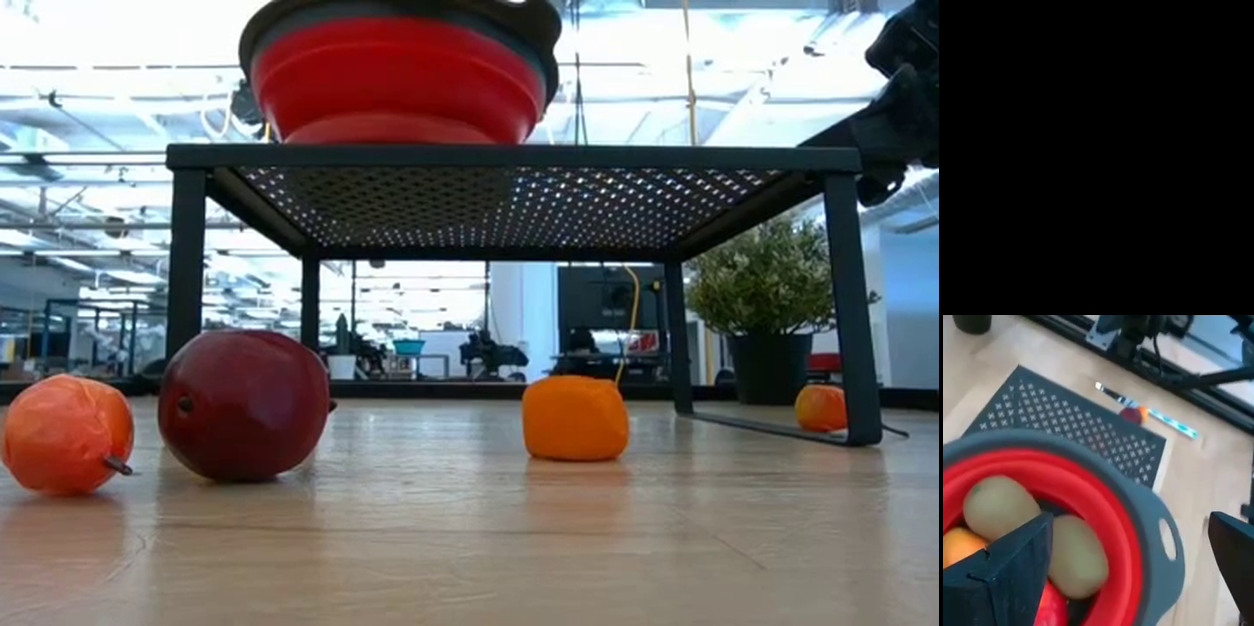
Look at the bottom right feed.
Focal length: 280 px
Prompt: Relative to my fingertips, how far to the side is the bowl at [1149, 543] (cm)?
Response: right: 2.5 centimetres

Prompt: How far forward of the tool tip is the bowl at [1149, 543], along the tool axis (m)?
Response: 0.088 metres

